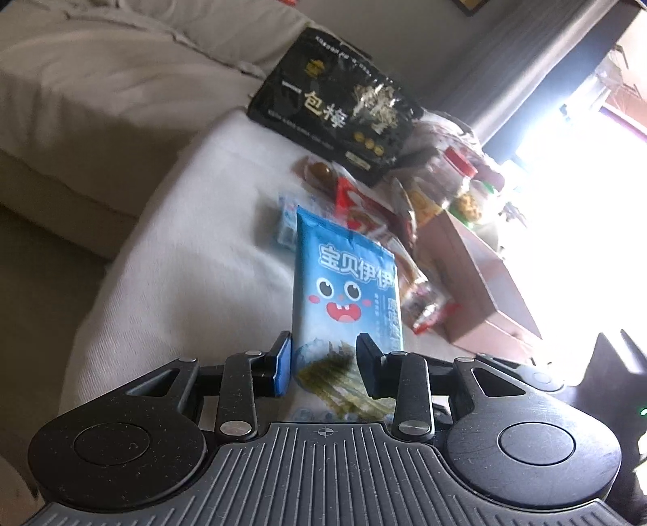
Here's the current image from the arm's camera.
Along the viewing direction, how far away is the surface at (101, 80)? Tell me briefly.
Along the camera's viewing axis, the surface at (101, 80) is 0.343 m out.
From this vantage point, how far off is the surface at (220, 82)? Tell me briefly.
The surface at (220, 82) appears at a camera distance of 0.582 m.
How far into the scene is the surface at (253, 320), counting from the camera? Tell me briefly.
The surface at (253, 320) is at a depth of 0.181 m.
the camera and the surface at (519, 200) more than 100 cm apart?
Yes.
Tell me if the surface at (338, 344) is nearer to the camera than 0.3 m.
Yes.
